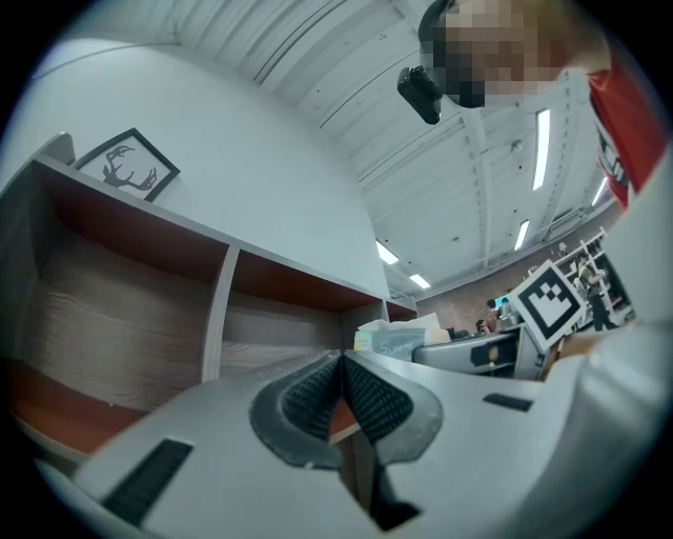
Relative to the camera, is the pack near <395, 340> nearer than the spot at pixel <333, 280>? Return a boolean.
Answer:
true
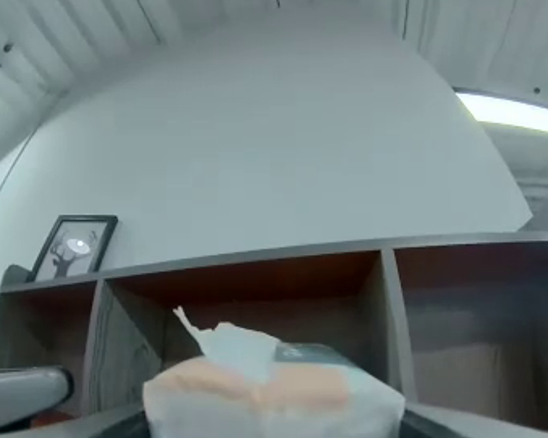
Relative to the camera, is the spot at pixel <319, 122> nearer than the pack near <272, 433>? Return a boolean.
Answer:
false
